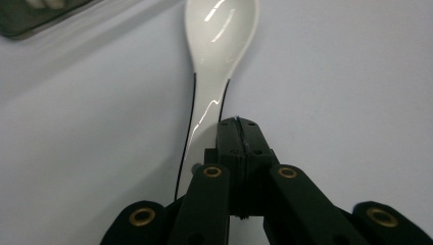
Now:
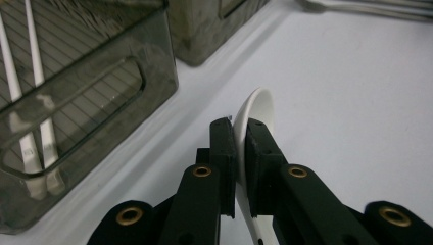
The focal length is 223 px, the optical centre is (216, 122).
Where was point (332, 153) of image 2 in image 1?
[361, 41]
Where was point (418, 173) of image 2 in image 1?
out of view
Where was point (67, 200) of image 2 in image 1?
[67, 26]
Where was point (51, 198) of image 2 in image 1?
[49, 12]
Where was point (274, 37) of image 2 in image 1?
out of view
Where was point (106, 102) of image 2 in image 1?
out of view
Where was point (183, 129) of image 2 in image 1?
out of view
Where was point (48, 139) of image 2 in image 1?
out of view
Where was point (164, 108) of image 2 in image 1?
out of view
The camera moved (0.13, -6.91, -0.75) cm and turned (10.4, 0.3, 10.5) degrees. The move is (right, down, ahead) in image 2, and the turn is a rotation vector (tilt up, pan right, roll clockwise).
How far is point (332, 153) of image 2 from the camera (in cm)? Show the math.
In image 1: (361, 41)
Lens distortion: small
Without the rotation = (361, 41) rotated by (-10.4, -0.3, -10.5) degrees = (339, 61)
Shift in y = 61 - 153 = -92 px
Pixels from centre = 61 - 122 = -61 px
Depth = (focal length * move down - pixels from centre * move ahead) / shift = (223 * (-6.91) - (-61) * (-0.75)) / (-92) = (-1540.93 - 45.75) / (-92) = -1586.68 / (-92) = 17.2 cm
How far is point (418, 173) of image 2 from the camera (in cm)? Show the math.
In image 1: out of view, so can't triangulate
Depth by eye ~ 16.4 cm
